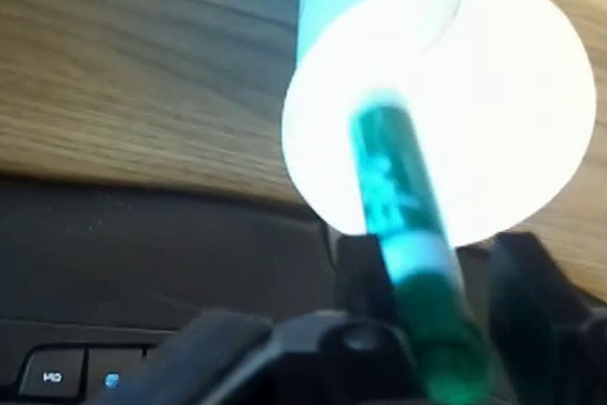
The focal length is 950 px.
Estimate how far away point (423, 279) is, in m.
0.15
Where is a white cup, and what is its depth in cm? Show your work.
Location: (434, 31)
Edge pixels: (296, 61), (594, 102)
Apparent size = sqrt((594 - 296)**2 + (102 - 61)**2) = 301 px
Real size ~ 8.5 cm
Depth = focal length * real size / apparent size = 950 * 8.5 / 301 = 26.8 cm
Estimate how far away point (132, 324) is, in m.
0.40
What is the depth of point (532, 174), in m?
0.28
